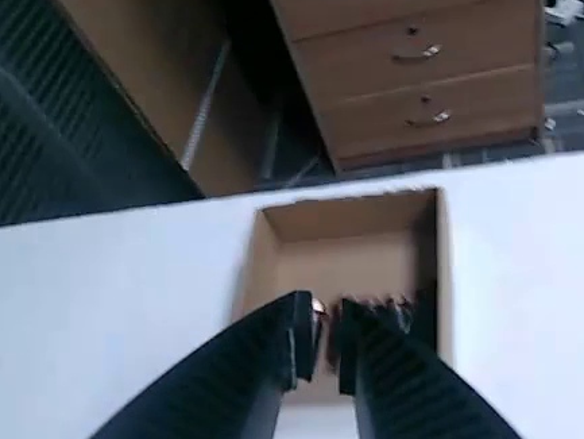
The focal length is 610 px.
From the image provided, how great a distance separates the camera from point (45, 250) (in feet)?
2.096

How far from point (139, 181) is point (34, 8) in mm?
410

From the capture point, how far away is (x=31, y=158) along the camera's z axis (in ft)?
3.887

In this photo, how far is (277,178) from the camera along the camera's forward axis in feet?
5.549

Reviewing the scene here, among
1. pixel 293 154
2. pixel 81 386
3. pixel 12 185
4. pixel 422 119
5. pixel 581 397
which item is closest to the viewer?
pixel 581 397

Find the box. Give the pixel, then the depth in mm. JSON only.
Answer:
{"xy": [347, 223], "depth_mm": 495}

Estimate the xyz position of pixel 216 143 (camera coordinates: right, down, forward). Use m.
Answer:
(-0.191, -0.193, 1.579)

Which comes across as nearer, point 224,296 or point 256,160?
point 224,296

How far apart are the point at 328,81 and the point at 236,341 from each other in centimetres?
130.2

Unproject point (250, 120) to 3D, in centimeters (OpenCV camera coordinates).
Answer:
(-11.9, -28.3, 176.7)

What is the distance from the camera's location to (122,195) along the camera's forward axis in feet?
4.539

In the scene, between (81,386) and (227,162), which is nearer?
(81,386)

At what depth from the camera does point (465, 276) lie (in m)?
0.454

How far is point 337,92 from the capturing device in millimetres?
1396

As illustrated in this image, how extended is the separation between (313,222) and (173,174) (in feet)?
3.370

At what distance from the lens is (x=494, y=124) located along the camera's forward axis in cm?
144.0

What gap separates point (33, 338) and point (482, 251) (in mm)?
399

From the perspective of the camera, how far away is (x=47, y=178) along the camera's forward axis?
1.219m
